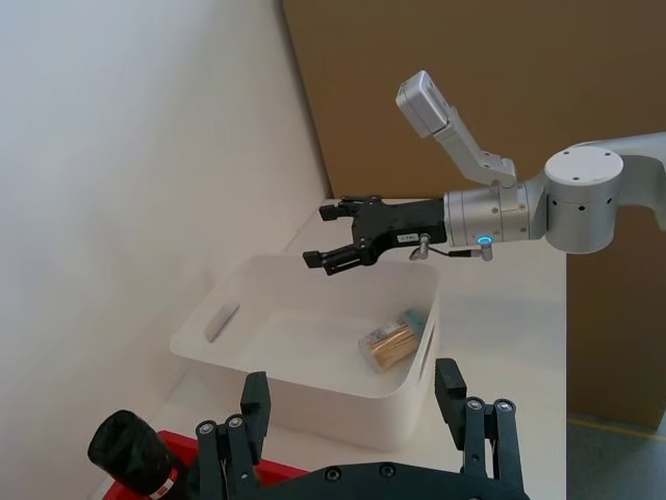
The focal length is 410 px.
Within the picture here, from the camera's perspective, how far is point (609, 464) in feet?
3.327

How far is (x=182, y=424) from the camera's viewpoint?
543 mm

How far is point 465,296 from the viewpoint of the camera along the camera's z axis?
61.2 centimetres

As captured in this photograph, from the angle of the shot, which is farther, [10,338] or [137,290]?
[137,290]

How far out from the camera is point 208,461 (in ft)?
0.486

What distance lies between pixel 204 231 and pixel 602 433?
3.722ft

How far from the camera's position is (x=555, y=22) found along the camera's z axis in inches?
23.01

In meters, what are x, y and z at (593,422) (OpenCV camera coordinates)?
(0.700, 0.481, 1.099)

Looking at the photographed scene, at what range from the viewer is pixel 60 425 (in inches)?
17.83

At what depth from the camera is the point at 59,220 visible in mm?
441

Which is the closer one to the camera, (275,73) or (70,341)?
(70,341)

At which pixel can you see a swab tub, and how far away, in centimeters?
[394, 338], 51.1 centimeters

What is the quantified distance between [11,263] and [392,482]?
0.437 metres

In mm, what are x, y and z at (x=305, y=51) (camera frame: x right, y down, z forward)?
(-54, -355, 752)

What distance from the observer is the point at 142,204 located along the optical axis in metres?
0.531

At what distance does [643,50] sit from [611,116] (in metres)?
0.095

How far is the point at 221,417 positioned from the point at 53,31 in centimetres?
48.6

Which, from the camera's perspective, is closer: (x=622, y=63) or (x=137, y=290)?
(x=137, y=290)
